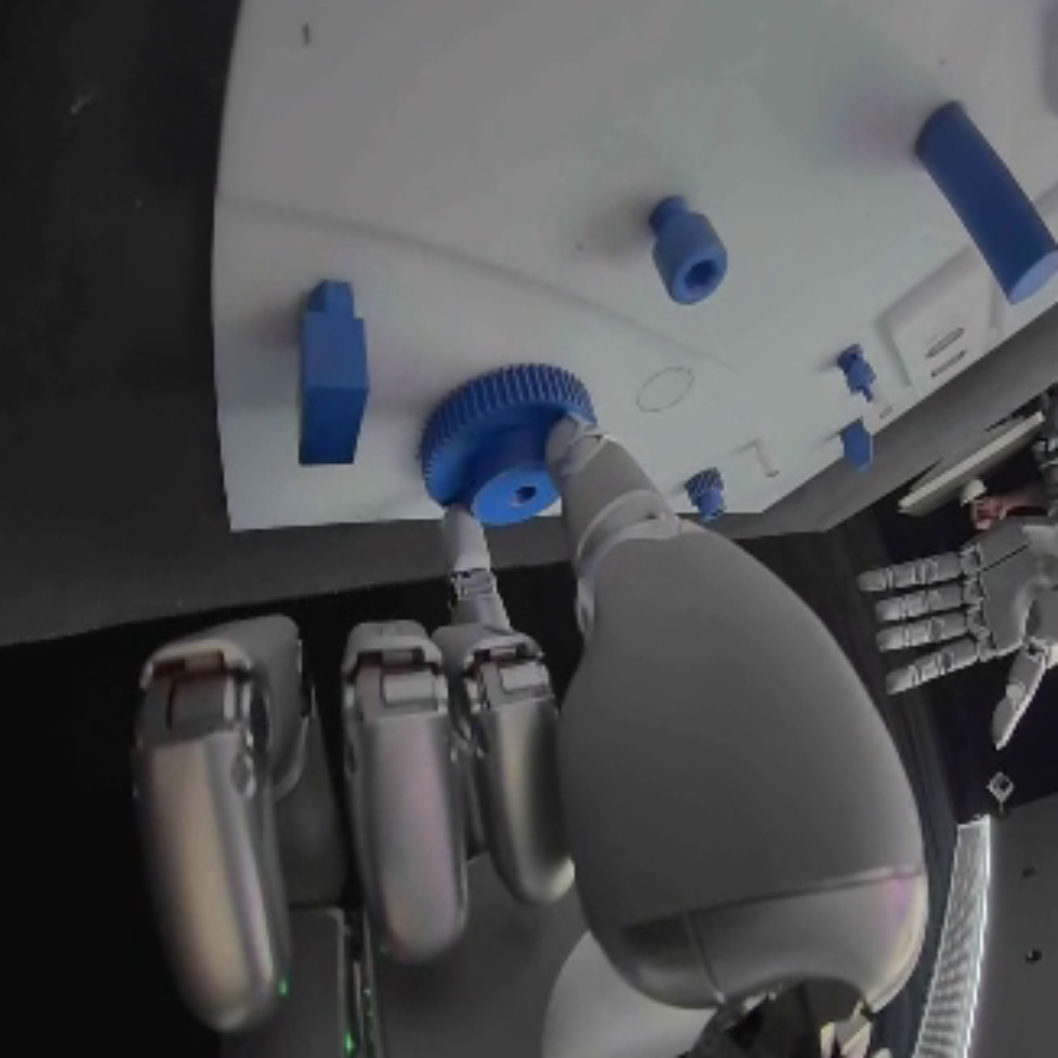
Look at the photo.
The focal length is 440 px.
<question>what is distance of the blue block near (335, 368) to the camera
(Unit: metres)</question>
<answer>0.071m</answer>
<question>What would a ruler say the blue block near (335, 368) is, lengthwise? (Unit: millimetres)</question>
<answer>31mm</answer>
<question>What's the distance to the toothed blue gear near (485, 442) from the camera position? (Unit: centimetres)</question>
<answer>12.9cm</answer>
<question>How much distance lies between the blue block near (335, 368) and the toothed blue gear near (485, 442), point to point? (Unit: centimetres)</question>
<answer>6.0cm</answer>
